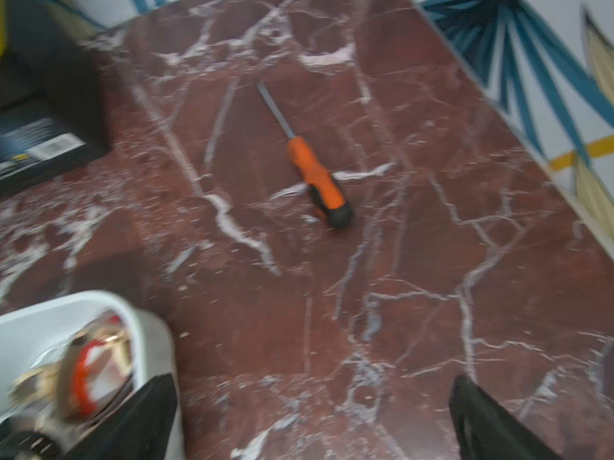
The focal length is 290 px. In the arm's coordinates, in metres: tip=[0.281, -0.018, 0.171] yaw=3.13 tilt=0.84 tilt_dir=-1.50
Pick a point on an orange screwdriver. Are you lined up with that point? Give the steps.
Orange screwdriver: pixel (315, 181)
Going straight down, the gripper lands at: (326, 365)
Error right in the picture ≈ -0.006 m
Error up in the picture ≈ 0.147 m
Picture right, in the arm's axes = (cos(yaw), sin(yaw)) = (cos(3.13), sin(3.13)) = (-1.000, 0.012)
Picture up, in the arm's axes = (-sin(yaw), cos(yaw)) = (-0.012, -1.000)
Move = error right × picture right + error up × picture up = -0.006 × (-1.000, 0.012) + 0.147 × (-0.012, -1.000) = (0.004, -0.147) m
New position = tip + move = (0.281, -0.018) + (0.004, -0.147) = (0.285, -0.165) m
Length of the move = √(0.004² + (-0.147)²) = 0.147 m
Lined up (within 0.02 m)? 0.147 ≥ 0.02, so no
